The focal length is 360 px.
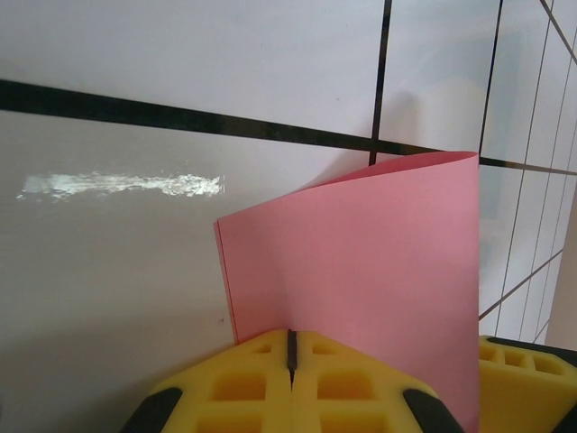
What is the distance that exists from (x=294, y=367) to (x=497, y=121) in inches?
7.28

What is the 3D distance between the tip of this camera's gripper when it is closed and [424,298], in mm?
46

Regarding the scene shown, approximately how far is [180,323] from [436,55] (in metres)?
0.13

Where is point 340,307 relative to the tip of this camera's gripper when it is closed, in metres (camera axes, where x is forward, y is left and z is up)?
(0.005, -0.013, 0.010)

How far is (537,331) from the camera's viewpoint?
0.43m

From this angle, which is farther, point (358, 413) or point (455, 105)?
point (455, 105)

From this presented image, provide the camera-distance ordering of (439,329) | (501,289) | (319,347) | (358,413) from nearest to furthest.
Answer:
(358,413)
(319,347)
(439,329)
(501,289)

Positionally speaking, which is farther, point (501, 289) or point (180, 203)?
point (501, 289)

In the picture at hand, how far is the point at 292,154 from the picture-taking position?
87 millimetres

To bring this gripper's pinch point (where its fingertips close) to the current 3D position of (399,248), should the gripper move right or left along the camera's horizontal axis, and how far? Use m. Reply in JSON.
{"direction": "right", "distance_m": 0.031}

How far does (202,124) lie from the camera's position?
0.07 m

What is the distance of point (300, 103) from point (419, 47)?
0.06 m

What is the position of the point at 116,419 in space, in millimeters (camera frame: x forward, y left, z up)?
(66, 32, -37)

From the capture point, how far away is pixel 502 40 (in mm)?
178

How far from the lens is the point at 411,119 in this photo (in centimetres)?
12.5

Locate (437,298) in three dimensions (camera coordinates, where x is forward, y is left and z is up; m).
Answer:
(0.113, -0.048, -0.025)

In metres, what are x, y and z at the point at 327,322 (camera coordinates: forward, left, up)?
(0.098, -0.011, -0.029)

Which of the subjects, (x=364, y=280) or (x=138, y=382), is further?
(x=364, y=280)

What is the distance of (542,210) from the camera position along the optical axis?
32.6 centimetres

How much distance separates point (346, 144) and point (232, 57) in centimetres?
4.3

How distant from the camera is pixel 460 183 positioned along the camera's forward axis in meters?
0.11

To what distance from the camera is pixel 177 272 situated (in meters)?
0.07

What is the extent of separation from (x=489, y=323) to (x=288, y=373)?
23.9 cm

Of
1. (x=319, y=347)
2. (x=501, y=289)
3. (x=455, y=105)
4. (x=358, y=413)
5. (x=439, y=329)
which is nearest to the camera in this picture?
(x=358, y=413)

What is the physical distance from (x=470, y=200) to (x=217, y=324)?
83mm

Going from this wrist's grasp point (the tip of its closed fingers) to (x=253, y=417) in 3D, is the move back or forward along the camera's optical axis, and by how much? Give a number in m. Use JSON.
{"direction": "back", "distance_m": 0.035}

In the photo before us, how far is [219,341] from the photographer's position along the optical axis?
0.08 meters
